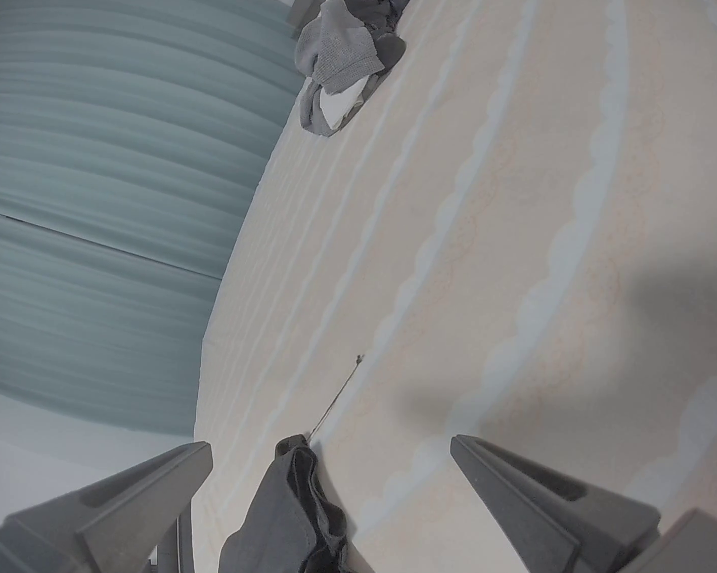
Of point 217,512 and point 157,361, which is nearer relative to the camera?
point 217,512

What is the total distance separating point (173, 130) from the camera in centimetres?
108.7

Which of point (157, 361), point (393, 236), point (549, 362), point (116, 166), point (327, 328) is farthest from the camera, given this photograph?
point (157, 361)

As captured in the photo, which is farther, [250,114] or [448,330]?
[250,114]

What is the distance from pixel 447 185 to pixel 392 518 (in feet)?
0.66

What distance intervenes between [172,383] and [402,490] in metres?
2.16

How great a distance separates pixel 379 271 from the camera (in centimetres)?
19.5

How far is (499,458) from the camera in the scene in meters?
0.07

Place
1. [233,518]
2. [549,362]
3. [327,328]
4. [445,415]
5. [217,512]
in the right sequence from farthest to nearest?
[217,512]
[233,518]
[327,328]
[445,415]
[549,362]

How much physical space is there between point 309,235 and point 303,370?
176mm

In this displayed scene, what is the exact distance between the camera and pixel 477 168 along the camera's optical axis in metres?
0.15

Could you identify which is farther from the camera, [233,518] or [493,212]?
[233,518]

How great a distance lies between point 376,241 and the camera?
0.21 metres

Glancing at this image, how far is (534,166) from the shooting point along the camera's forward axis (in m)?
0.12

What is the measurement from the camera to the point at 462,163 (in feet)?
0.52

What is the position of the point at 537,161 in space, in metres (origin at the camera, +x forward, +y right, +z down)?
(0.116, 0.092, -0.064)

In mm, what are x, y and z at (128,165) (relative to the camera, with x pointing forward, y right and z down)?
(1037, -1209, -697)

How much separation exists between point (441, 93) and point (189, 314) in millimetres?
1784

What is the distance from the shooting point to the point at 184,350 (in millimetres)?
1566

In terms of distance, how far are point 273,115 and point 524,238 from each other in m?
1.61

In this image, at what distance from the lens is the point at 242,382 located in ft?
1.32

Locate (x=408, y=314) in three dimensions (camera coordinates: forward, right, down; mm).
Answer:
(159, 30, 16)

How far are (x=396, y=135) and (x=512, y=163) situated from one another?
139 millimetres
